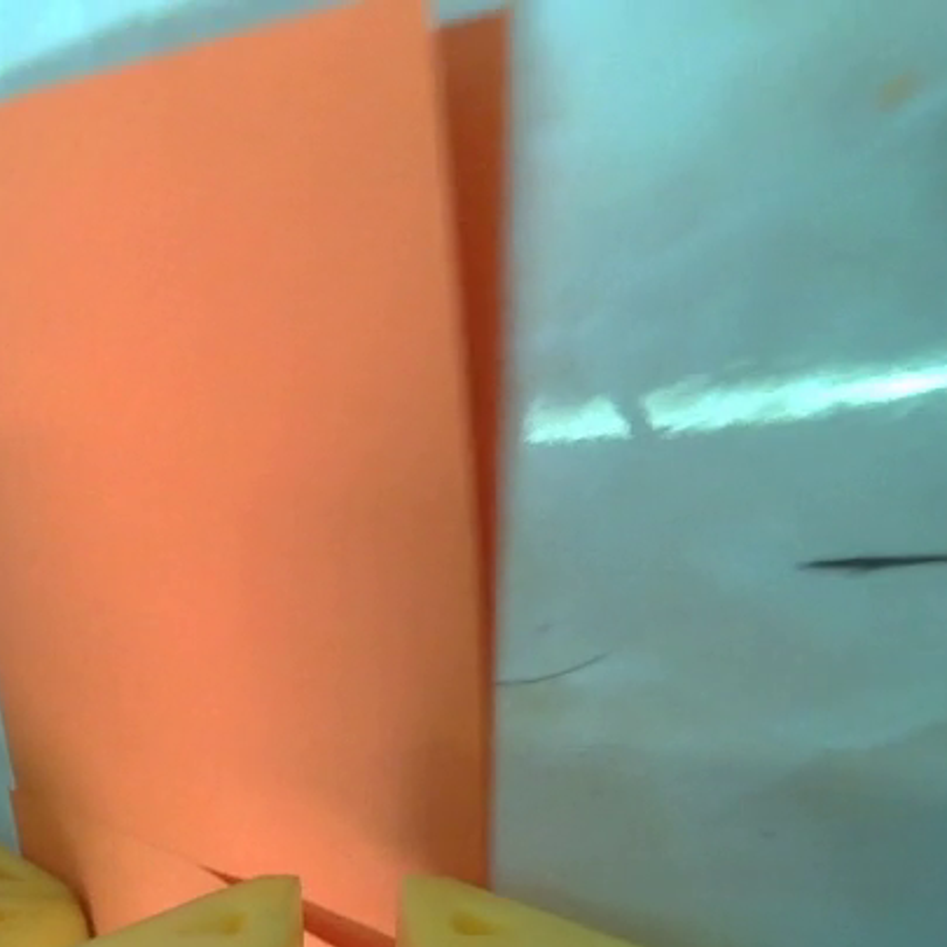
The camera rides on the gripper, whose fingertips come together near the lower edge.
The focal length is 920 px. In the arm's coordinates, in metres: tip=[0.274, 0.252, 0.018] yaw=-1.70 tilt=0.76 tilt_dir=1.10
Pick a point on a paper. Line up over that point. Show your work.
Paper: at (206, 468)
Spot straight below the gripper: (413, 878)
Error right in the picture ≈ -0.030 m
Error up in the picture ≈ 0.043 m
Picture right, in the arm's axes = (cos(yaw), sin(yaw)) = (cos(-1.70), sin(-1.70)) = (-0.129, -0.992)
Picture up, in the arm's axes = (-sin(yaw), cos(yaw)) = (0.992, -0.129)
Move = error right × picture right + error up × picture up = -0.030 × (-0.129, -0.992) + 0.043 × (0.992, -0.129) = (0.047, 0.024) m
New position = tip + move = (0.274, 0.252) + (0.047, 0.024) = (0.321, 0.276) m
Distance to move = √(0.047² + 0.024²) = 0.053 m
Lined up before moving (within 0.02 m)? 0.053 ≥ 0.02, so no
